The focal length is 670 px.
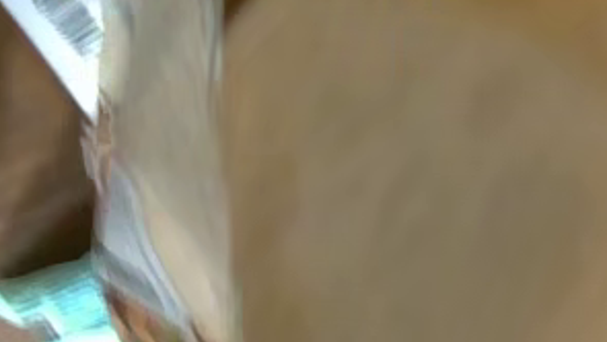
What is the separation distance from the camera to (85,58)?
22.5 cm

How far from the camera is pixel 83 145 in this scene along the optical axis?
0.891 ft

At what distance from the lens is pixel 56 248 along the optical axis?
28.7 centimetres

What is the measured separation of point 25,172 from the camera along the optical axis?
274 mm

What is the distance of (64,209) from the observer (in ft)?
0.922

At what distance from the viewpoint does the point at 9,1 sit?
8.73 inches

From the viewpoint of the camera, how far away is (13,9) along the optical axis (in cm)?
22.3
